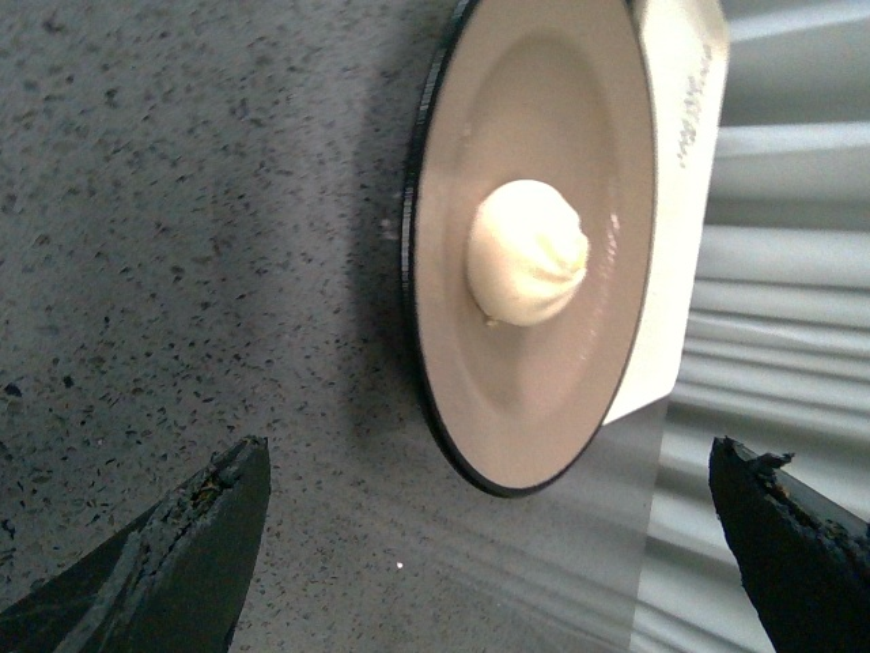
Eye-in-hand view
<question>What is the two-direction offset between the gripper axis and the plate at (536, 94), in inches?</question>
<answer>Right: 1.4in and up: 1.6in</answer>
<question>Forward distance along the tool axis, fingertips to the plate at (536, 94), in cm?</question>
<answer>18.2cm</answer>
